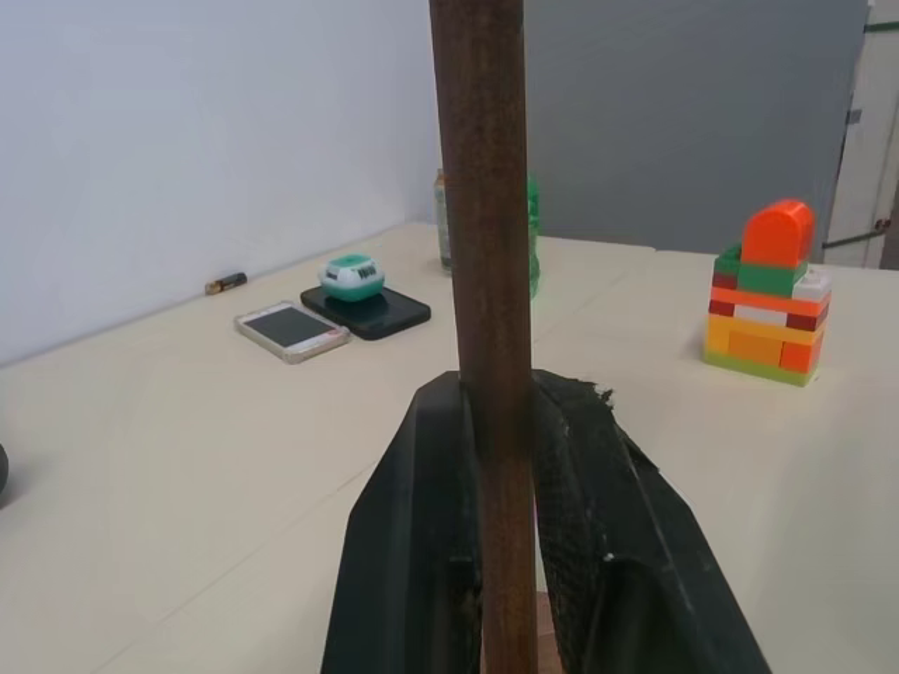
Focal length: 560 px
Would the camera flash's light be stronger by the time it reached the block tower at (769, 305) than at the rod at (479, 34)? No.
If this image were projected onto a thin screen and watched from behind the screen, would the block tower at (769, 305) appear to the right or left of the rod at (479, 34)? Left.
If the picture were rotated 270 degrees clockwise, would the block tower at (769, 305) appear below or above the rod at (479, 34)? Above.
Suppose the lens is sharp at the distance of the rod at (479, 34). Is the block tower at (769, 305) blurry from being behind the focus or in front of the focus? Behind the focus.
